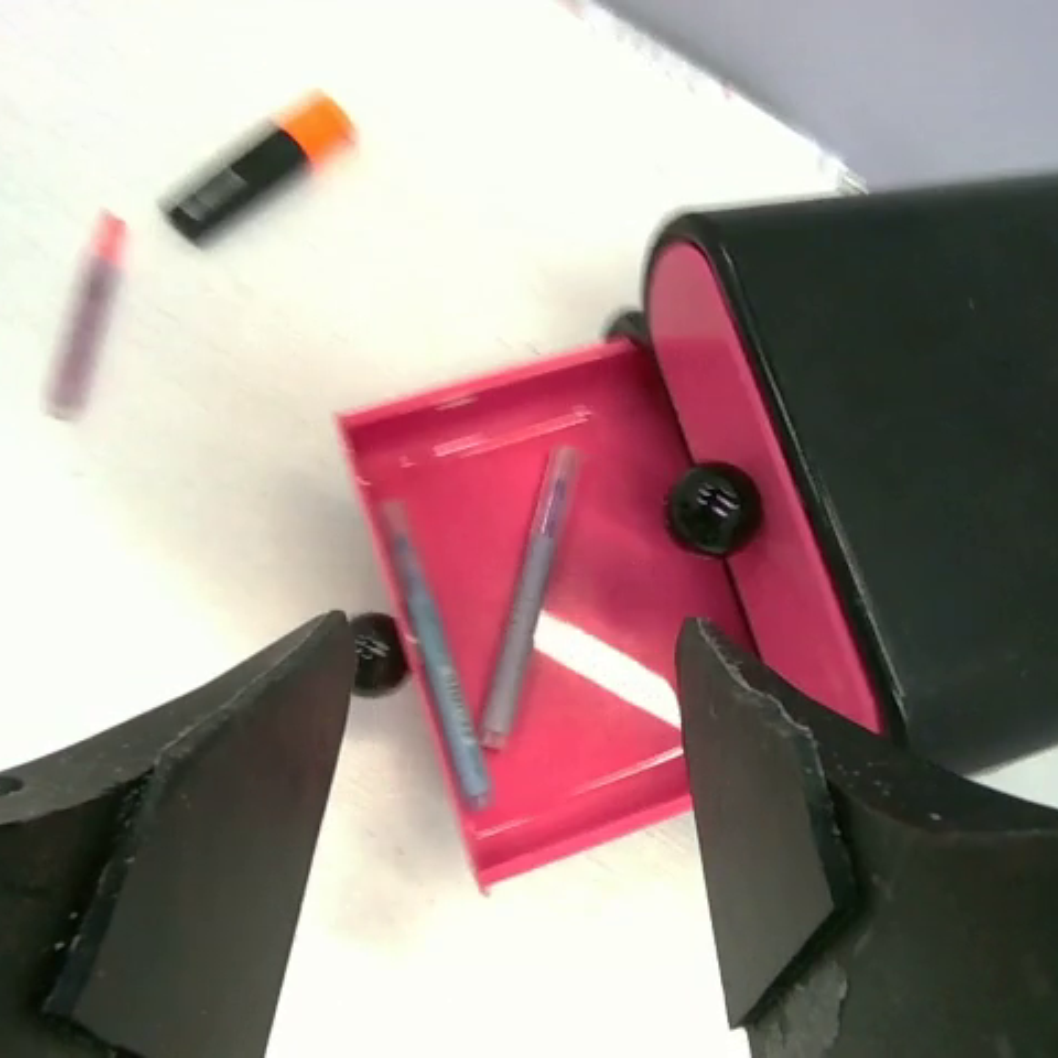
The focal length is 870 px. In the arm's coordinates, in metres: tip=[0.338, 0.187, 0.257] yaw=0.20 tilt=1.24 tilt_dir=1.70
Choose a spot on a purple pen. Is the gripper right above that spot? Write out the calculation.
Purple pen: at (76, 362)
Where the gripper would land: (433, 744)
Error right in the picture ≈ -0.164 m
Error up in the picture ≈ 0.172 m
Picture right, in the arm's axes = (cos(yaw), sin(yaw)) = (cos(0.20), sin(0.20)) = (0.980, 0.199)
Picture up, in the arm's axes = (-sin(yaw), cos(yaw)) = (-0.199, 0.980)
Move = error right * picture right + error up * picture up = -0.164 * (0.980, 0.199) + 0.172 * (-0.199, 0.980) = (-0.195, 0.136) m
Goal = tip + move = (0.338, 0.187) + (-0.195, 0.136) = (0.143, 0.323) m
Length of the move = sqrt((-0.195)^2 + 0.136^2) = 0.238 m
Lined up (within 0.02 m)? 0.238 >= 0.02, so no
